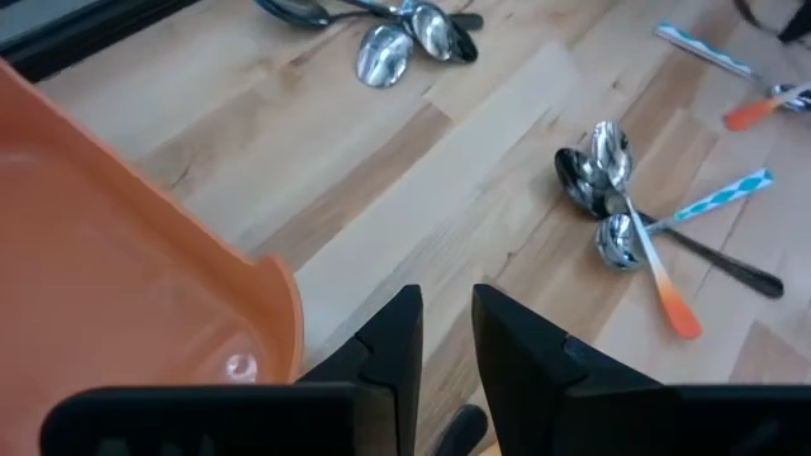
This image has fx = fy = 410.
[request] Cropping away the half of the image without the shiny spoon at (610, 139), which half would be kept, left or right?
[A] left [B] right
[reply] [B] right
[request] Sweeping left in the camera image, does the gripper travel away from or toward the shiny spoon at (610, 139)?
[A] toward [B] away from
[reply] [B] away from
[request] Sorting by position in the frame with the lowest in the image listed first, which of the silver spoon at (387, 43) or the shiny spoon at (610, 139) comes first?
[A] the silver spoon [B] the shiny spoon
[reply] [B] the shiny spoon
